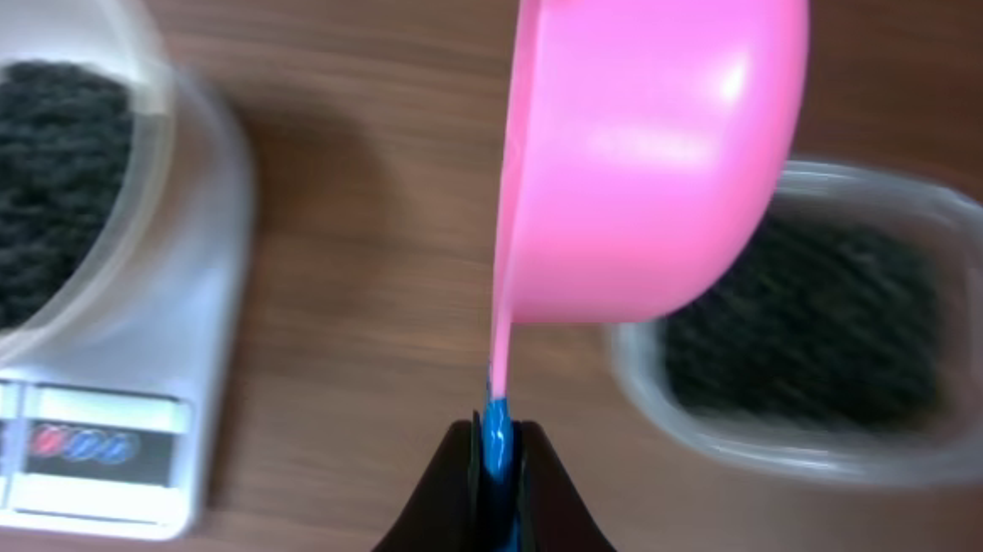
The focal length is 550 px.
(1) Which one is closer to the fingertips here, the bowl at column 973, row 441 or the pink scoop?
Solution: The pink scoop
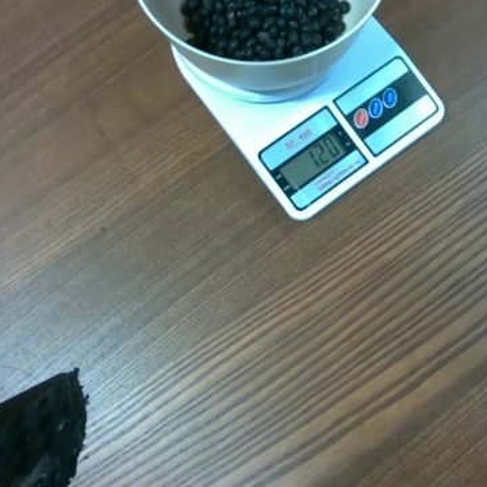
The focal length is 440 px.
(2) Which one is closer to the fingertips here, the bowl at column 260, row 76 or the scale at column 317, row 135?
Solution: The bowl
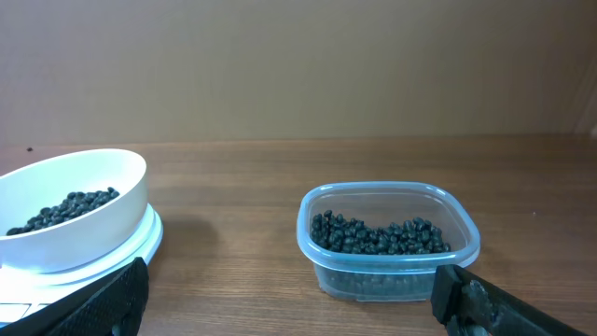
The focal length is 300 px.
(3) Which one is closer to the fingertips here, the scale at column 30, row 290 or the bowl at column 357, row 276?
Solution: The bowl
